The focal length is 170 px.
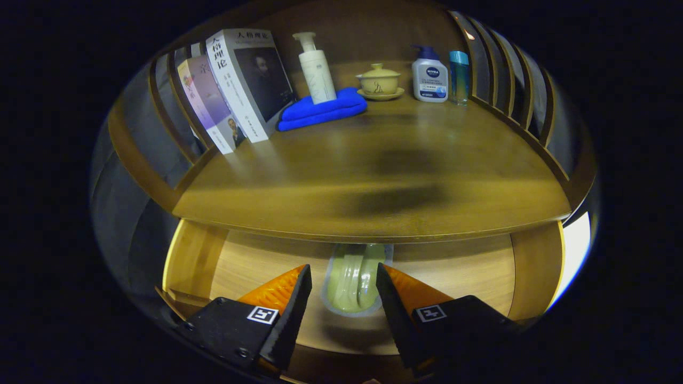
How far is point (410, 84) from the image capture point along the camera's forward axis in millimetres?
259

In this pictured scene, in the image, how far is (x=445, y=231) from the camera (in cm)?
9.5

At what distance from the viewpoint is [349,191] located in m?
0.131

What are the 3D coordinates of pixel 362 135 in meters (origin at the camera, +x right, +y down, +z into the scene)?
(0.019, -0.082, 0.183)

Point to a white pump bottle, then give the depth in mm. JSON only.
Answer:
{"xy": [316, 69], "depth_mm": 194}

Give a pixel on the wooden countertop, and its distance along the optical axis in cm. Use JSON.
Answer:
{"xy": [373, 176], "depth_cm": 13.7}

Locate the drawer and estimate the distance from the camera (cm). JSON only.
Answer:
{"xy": [469, 277], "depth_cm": 15.5}

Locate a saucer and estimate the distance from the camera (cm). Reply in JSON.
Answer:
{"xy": [392, 96], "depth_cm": 23.6}

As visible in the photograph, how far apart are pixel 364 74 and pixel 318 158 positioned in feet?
0.656

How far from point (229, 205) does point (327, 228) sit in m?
0.111

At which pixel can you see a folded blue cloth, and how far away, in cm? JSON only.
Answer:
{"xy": [323, 111], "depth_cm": 21.3}

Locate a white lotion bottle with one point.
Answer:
(429, 77)

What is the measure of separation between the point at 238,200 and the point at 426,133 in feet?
0.704

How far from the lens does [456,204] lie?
0.348ft

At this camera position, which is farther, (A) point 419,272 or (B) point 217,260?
(B) point 217,260

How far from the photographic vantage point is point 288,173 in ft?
0.527

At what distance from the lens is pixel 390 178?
132 mm

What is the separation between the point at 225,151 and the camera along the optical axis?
0.744ft

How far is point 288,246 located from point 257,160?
142 millimetres

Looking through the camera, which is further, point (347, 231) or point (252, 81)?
point (252, 81)

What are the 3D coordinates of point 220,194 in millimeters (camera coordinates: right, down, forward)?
(-143, -6, 163)

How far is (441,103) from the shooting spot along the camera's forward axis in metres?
0.229

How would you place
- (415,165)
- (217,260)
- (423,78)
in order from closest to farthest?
1. (415,165)
2. (423,78)
3. (217,260)
